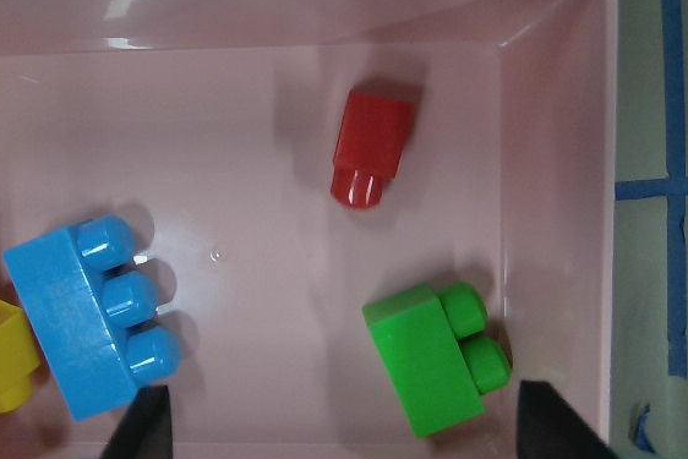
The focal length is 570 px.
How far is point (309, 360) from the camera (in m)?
0.315
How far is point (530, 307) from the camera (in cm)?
27.4
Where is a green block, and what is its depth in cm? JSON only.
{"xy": [441, 365], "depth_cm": 28.0}
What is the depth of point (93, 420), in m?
0.323
